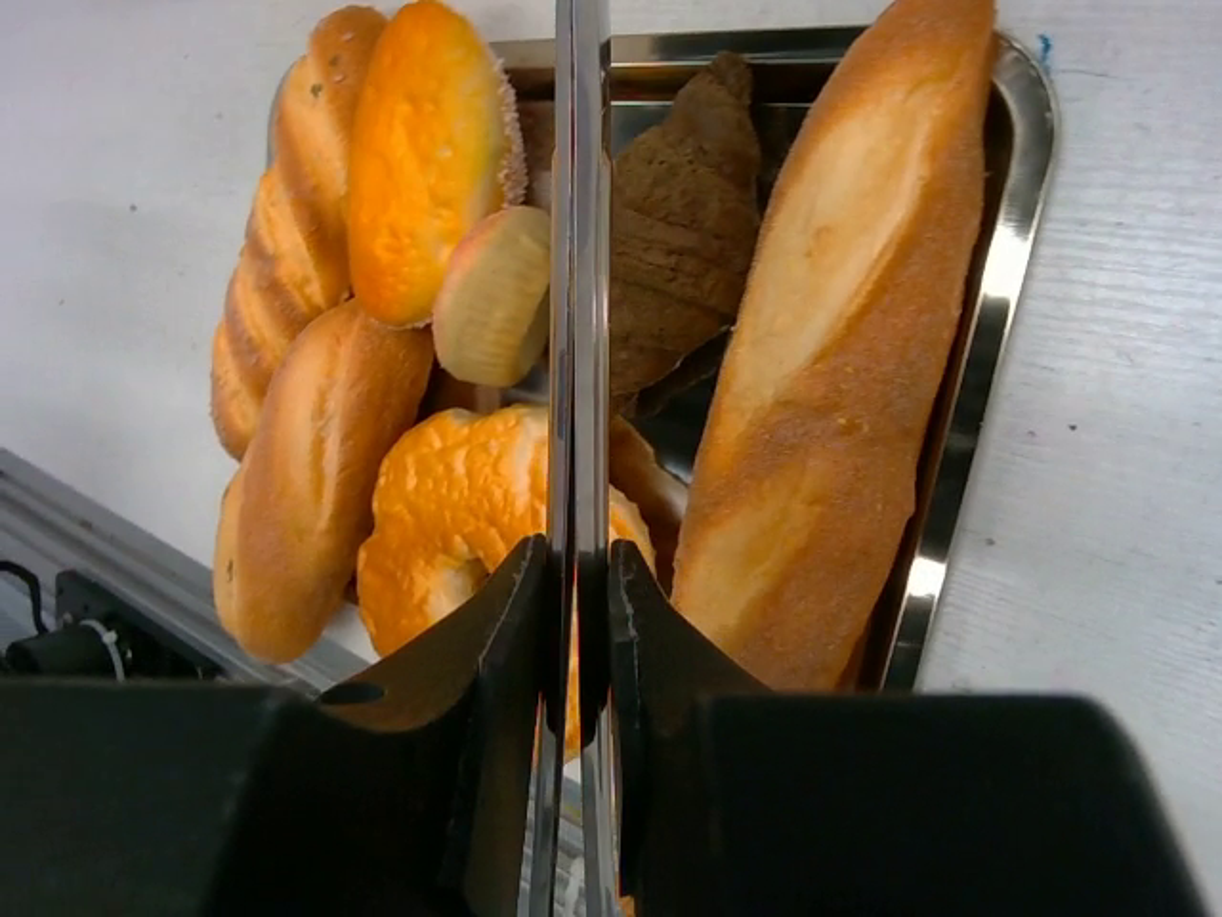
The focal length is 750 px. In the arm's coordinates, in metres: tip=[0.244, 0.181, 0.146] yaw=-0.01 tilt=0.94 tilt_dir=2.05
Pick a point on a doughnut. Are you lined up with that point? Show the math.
Doughnut: at (459, 526)
Going straight down, the gripper lands at: (742, 507)
Error right in the picture ≈ -0.117 m
Error up in the picture ≈ -0.017 m
Picture right, in the arm's axes = (cos(yaw), sin(yaw)) = (cos(-0.01), sin(-0.01)) = (1.000, -0.010)
Picture up, in the arm's axes = (-sin(yaw), cos(yaw)) = (0.010, 1.000)
Move = error right × picture right + error up × picture up = -0.117 × (1.000, -0.010) + (-0.017) × (0.010, 1.000) = (-0.117, -0.016) m
Goal = tip + move = (0.244, 0.181) + (-0.117, -0.016) = (0.127, 0.165) m
Distance to move = √((-0.117)² + (-0.016)²) = 0.118 m
Lined up (within 0.02 m)? 0.118 ≥ 0.02, so no
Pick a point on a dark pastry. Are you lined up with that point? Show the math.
Dark pastry: at (678, 220)
Going straight down, the gripper lands at: (742, 507)
Error right in the picture ≈ -0.023 m
Error up in the picture ≈ 0.085 m
Picture right, in the arm's axes = (cos(yaw), sin(yaw)) = (cos(-0.01), sin(-0.01)) = (1.000, -0.010)
Picture up, in the arm's axes = (-sin(yaw), cos(yaw)) = (0.010, 1.000)
Move = error right × picture right + error up × picture up = -0.023 × (1.000, -0.010) + 0.085 × (0.010, 1.000) = (-0.022, 0.085) m
Goal = tip + move = (0.244, 0.181) + (-0.022, 0.085) = (0.222, 0.266) m
Distance to move = √((-0.022)² + 0.085²) = 0.088 m
Lined up (within 0.02 m)? 0.088 ≥ 0.02, so no
